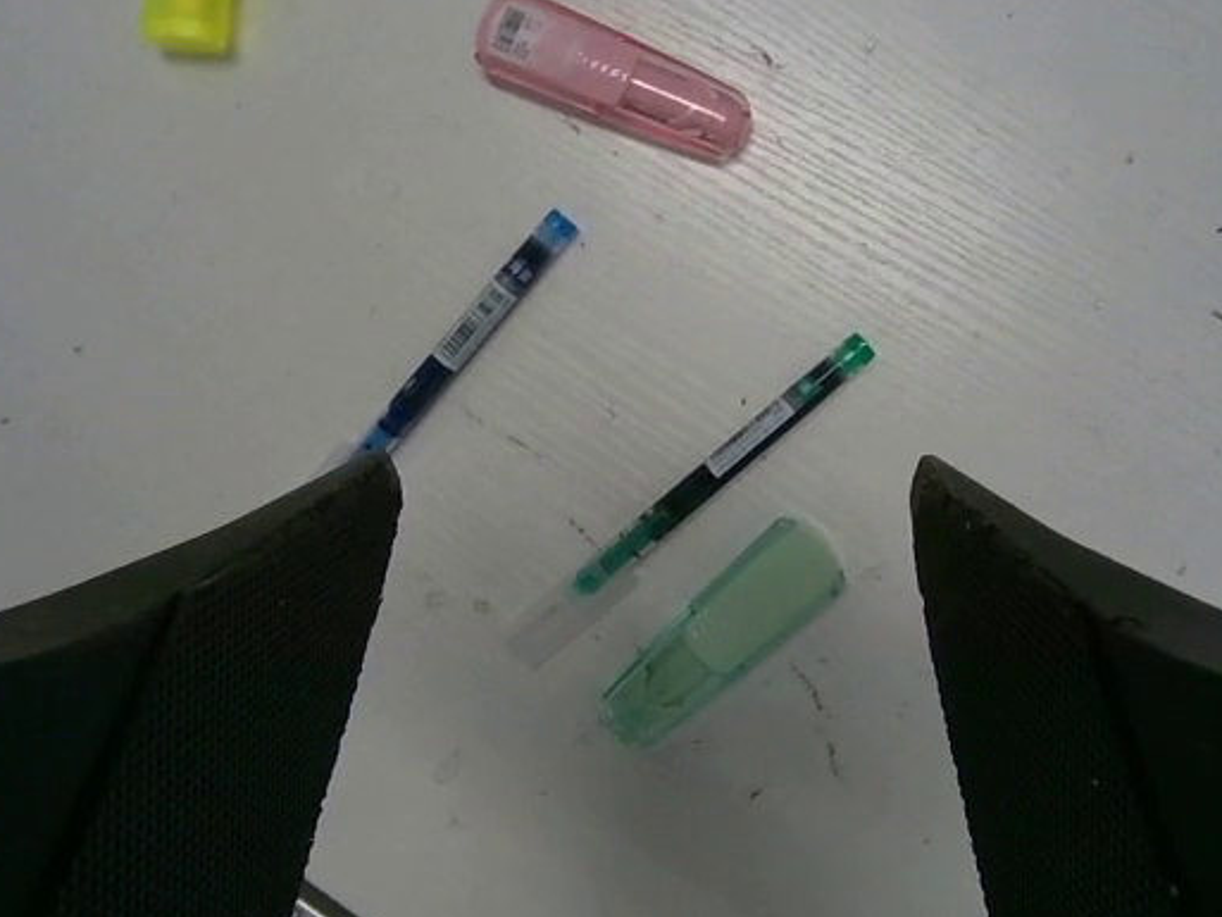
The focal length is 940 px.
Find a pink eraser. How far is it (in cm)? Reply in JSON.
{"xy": [613, 72], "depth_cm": 27.3}
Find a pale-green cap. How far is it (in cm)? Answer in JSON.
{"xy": [720, 629], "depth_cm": 27.2}
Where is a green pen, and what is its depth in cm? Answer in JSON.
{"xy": [715, 465], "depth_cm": 27.4}
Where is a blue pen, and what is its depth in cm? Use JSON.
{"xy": [465, 334], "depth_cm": 28.0}
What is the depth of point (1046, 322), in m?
0.27
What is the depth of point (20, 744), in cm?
6.7
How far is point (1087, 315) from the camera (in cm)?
27.1
